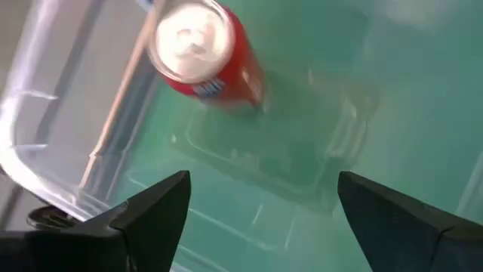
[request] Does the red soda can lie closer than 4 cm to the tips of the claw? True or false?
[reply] false
